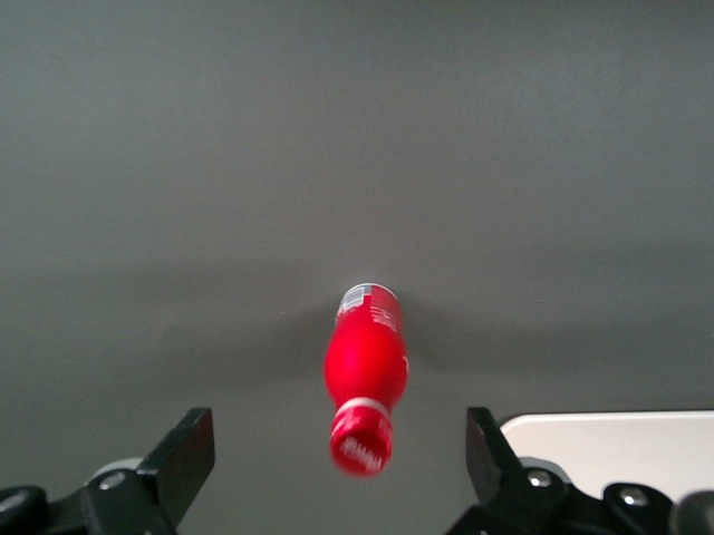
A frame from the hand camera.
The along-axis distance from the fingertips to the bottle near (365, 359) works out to 2.8in.
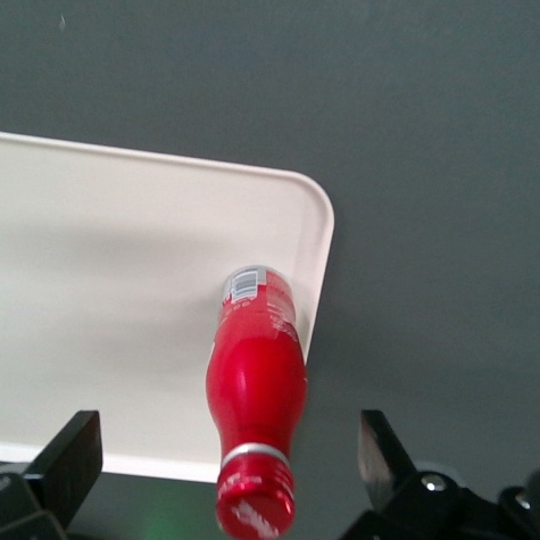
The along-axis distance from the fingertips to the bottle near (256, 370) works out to 1.4in.
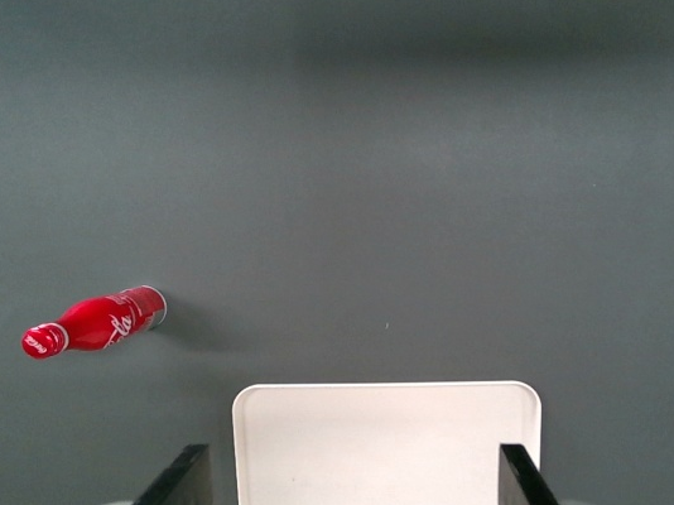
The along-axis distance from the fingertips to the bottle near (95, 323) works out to 12.0in.
